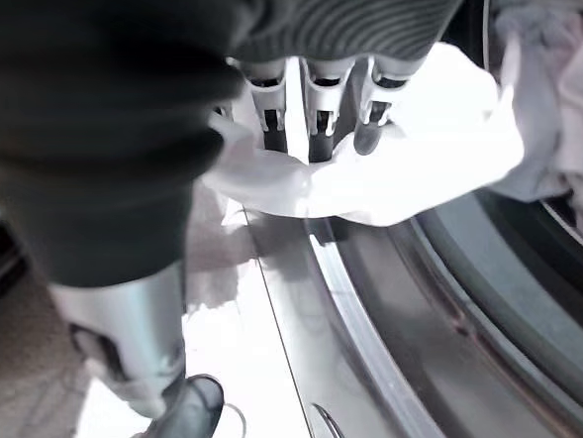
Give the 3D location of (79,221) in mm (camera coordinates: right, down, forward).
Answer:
(-38, 0, 55)

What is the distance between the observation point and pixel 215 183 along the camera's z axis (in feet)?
0.496

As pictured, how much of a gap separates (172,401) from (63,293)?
4.6 cm

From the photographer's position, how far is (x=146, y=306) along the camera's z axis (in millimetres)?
70

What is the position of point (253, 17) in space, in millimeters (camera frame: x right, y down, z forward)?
(-6, -34, 54)

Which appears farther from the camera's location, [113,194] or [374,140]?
[374,140]

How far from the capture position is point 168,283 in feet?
0.236

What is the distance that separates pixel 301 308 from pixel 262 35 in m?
0.198

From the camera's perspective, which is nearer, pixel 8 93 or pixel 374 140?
pixel 8 93

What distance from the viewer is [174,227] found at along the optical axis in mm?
66

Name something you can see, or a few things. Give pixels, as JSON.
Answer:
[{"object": "white cloth", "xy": [409, 156]}]

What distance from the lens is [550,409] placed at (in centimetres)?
14.3

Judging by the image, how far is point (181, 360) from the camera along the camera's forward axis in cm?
8.4

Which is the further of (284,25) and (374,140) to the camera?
(374,140)

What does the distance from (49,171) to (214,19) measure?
3.5cm

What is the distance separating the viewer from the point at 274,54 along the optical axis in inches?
2.78

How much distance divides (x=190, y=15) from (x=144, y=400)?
0.089 meters

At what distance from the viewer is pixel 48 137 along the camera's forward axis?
0.046 meters
